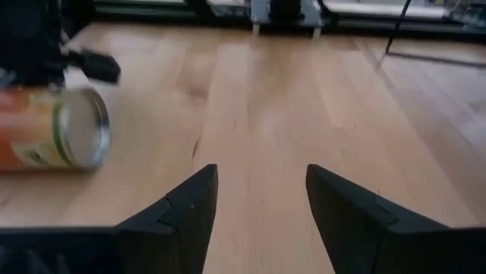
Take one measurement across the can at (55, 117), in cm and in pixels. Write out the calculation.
True size ≈ 6.3 cm
Edge pixels: (55, 89), (55, 168)
Size in pixels = 168 - 89 = 79 px
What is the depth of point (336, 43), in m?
0.423
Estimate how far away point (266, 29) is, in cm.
43.9
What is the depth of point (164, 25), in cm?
44.5
